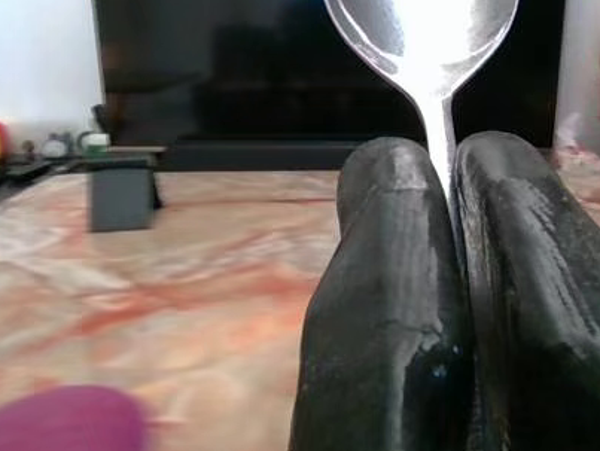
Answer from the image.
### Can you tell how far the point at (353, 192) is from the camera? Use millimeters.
83 millimeters

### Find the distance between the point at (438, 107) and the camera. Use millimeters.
109 millimeters

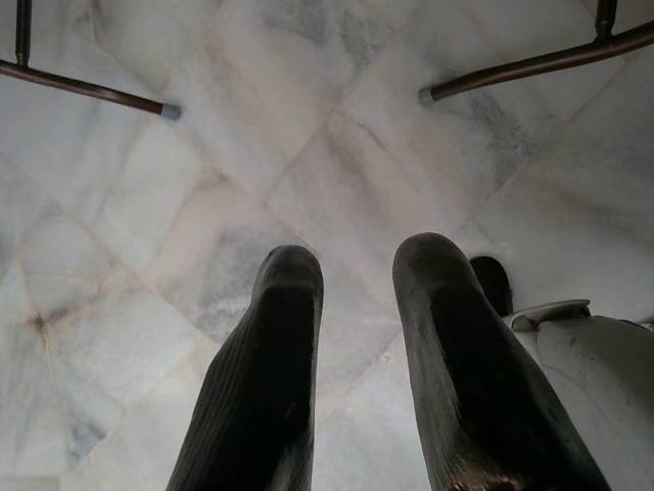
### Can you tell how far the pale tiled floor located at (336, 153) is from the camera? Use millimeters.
701 millimeters

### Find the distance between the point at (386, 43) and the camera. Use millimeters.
679 millimeters

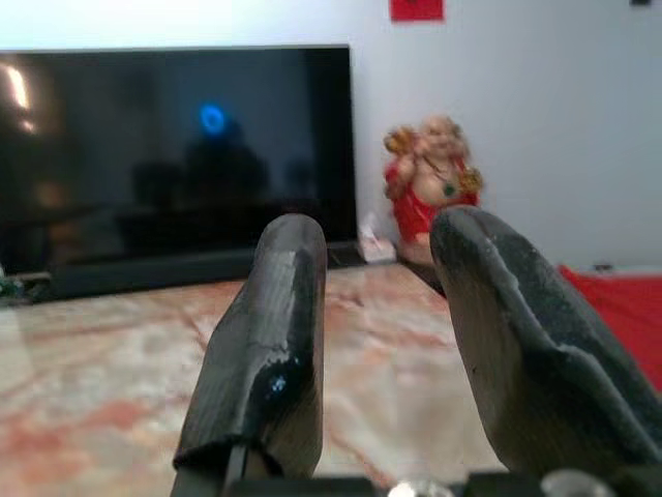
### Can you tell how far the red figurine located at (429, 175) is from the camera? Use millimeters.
1356 millimeters

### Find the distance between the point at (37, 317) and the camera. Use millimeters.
704 millimeters

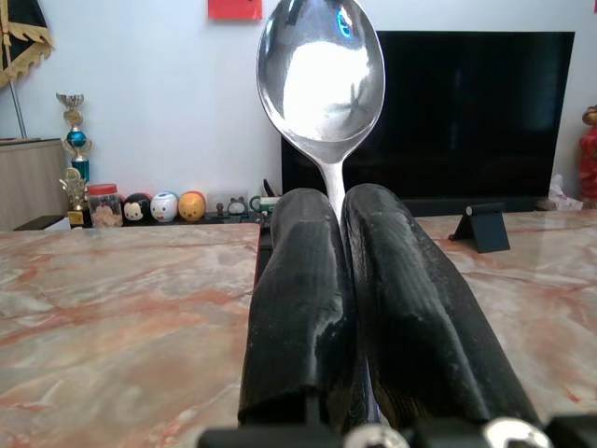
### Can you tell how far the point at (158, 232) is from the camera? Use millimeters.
831 millimeters

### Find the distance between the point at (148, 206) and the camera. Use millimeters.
1490 millimeters

